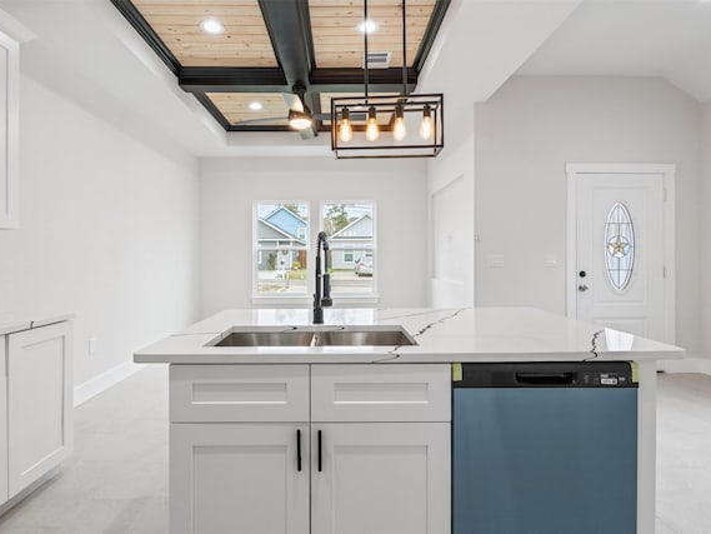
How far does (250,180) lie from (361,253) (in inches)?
79.4

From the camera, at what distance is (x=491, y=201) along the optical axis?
4.42 meters

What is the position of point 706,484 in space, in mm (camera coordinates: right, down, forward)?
(1824, 1130, 2361)

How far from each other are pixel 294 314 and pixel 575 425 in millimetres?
1409

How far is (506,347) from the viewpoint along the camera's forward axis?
1.48 meters

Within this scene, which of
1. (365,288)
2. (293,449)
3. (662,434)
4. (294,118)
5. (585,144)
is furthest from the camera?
(365,288)

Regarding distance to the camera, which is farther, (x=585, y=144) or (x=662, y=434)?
(x=585, y=144)

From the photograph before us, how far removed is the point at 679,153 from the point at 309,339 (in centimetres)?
457

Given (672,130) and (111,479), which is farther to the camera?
(672,130)

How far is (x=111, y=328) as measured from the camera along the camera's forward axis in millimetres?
4088

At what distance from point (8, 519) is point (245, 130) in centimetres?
503

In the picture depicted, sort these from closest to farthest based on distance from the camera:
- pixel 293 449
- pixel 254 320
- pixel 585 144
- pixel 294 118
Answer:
pixel 293 449 → pixel 254 320 → pixel 294 118 → pixel 585 144

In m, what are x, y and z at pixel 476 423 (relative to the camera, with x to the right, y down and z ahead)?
(0.38, 0.50, 1.42)

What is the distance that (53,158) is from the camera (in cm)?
327

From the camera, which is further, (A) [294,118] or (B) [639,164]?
(B) [639,164]

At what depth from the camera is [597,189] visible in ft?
14.9

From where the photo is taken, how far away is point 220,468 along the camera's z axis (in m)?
1.38

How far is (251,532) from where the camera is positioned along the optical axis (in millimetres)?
1385

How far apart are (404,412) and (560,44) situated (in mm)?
3825

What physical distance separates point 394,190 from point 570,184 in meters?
2.76

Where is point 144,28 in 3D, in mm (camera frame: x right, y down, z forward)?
(-1568, -1771, 3255)

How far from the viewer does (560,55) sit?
13.4 feet

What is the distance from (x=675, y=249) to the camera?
4610mm
